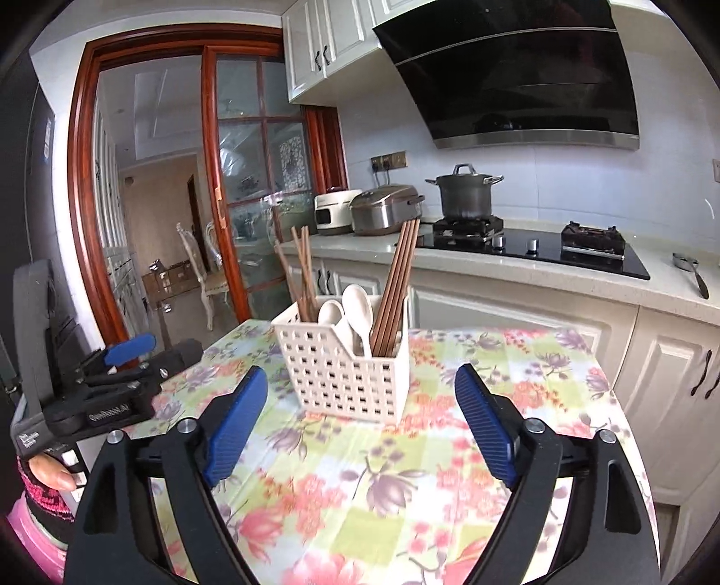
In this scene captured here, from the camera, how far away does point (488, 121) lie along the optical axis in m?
0.837

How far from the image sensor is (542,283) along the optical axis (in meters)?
0.533

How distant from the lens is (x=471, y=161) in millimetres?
1083

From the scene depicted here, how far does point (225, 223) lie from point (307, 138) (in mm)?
779

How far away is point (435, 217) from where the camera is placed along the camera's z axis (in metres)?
1.323

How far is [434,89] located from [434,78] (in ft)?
0.172

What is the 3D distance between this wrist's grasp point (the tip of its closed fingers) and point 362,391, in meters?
0.204

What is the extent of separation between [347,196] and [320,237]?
254 millimetres

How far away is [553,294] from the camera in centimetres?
53.3

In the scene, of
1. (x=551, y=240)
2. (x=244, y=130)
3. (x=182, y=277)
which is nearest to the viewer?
(x=551, y=240)

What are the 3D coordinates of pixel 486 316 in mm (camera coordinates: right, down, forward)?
(336, 51, 697)

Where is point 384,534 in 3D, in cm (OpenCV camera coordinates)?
(2.1, 22.0, 18.8)

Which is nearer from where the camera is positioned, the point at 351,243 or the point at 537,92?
the point at 537,92

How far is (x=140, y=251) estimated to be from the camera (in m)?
4.098

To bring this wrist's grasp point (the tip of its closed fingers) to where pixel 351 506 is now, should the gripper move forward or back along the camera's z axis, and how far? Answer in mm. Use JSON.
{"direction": "forward", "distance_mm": 94}

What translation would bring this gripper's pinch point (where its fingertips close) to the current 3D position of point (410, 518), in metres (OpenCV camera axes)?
(0.046, 0.175, 0.072)

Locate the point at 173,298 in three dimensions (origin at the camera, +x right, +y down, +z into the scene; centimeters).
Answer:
(-323.7, 1.7, 398.1)

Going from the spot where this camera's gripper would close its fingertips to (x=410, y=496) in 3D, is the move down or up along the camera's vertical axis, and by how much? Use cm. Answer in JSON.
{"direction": "down", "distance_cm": 16.5}

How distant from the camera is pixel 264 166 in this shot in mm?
1430

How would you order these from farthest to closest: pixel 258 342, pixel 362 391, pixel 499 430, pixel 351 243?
pixel 351 243, pixel 258 342, pixel 362 391, pixel 499 430

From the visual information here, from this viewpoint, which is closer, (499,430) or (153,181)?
(499,430)

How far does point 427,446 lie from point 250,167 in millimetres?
1585

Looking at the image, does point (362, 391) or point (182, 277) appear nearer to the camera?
point (362, 391)

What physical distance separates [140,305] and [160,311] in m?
1.186

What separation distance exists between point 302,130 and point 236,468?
183.2 centimetres

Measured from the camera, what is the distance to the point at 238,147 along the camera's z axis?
4.230 feet

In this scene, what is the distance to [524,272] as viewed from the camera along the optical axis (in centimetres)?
55.7
